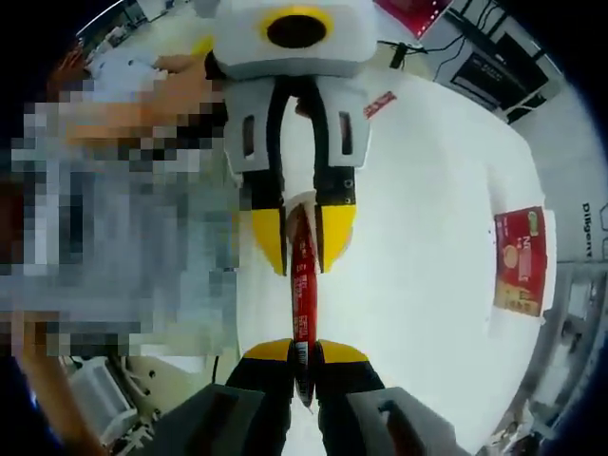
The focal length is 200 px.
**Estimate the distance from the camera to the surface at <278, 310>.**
0.334 m, roughly.

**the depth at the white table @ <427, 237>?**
Maybe 0.343 m.

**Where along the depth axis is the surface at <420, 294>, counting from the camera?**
The camera is 0.340 m from the surface at <420, 294>.

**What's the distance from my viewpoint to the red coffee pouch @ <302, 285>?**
0.120 m.

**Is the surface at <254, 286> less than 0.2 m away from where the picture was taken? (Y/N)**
N

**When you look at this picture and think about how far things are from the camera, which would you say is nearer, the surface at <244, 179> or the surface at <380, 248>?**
The surface at <244, 179> is closest.

